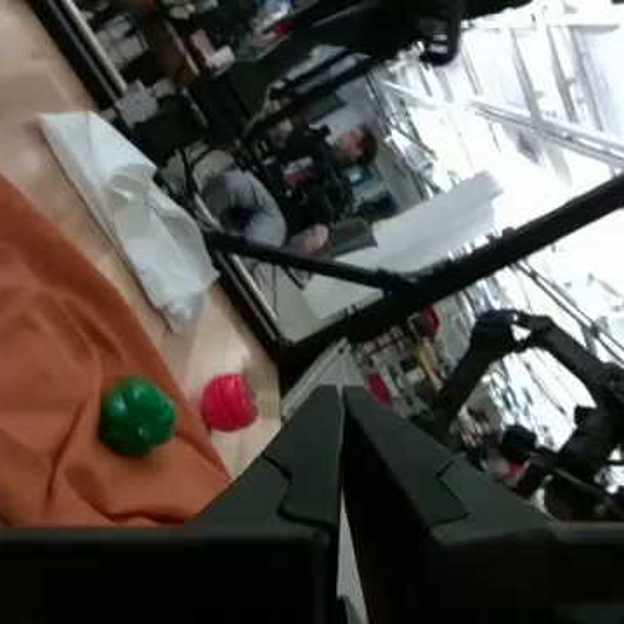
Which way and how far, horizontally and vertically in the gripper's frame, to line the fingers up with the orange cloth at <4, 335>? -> Move 17.4 cm to the left and 6.0 cm down.
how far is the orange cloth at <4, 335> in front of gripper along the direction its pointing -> Roughly 19.2 cm.
